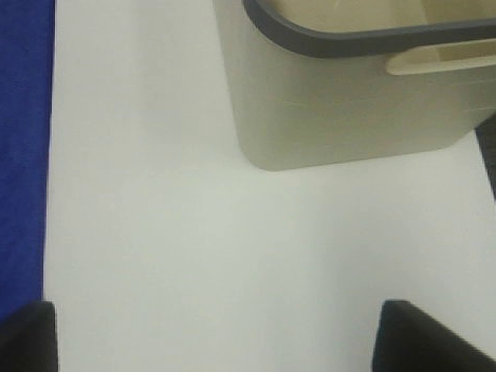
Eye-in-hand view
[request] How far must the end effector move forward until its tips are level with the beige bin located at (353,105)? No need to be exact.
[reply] 10 inches
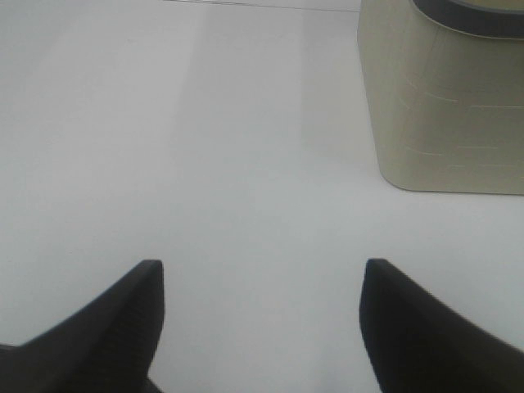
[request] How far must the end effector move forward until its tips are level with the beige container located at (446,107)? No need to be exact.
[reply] 9 inches
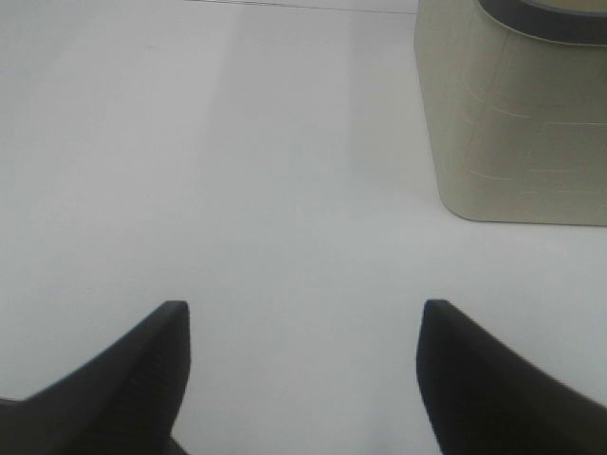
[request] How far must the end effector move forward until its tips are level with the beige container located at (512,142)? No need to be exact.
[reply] 10 inches
